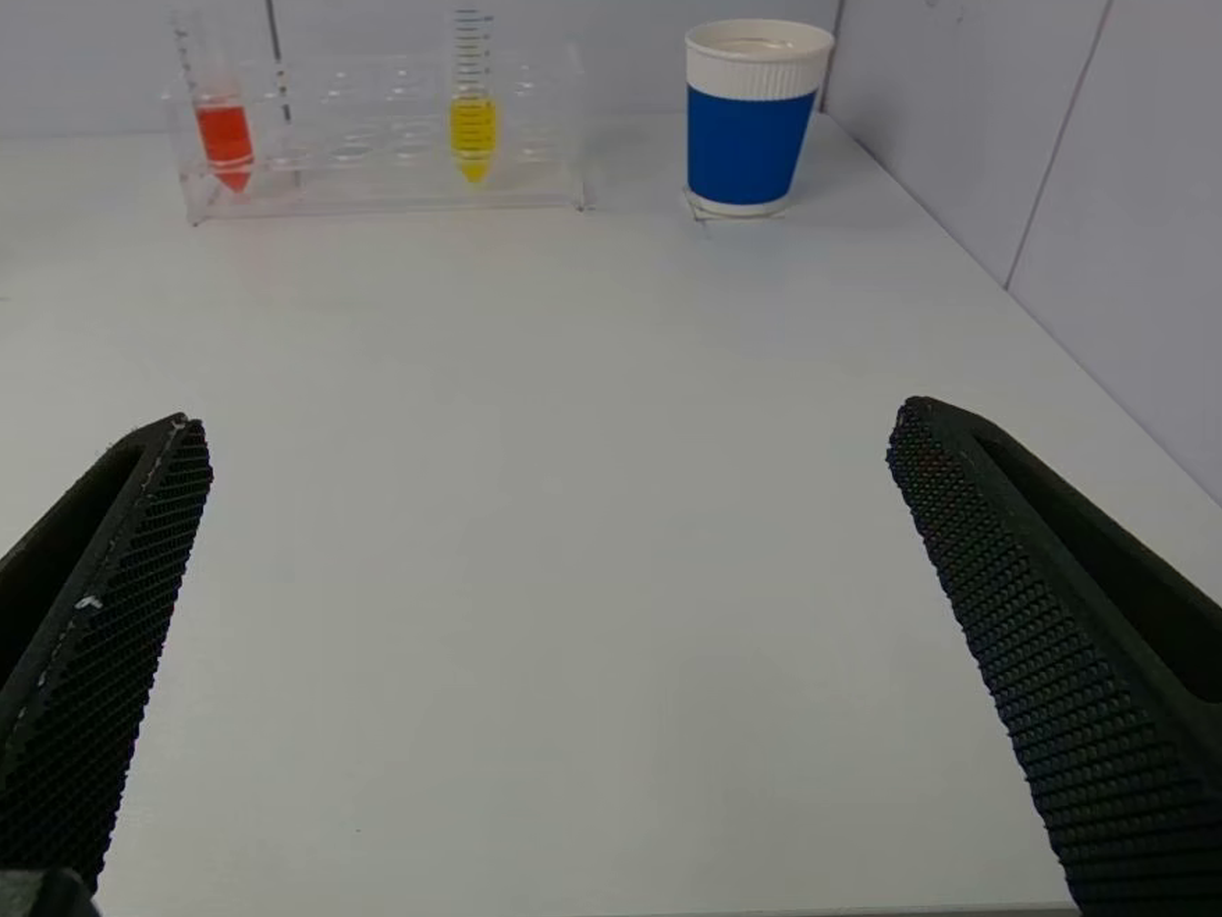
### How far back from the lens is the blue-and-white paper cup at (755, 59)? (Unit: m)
Maybe 0.454m.

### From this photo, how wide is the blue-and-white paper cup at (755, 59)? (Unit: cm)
Maybe 6.3cm.

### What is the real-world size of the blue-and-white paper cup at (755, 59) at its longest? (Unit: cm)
It comes to about 10.7cm.

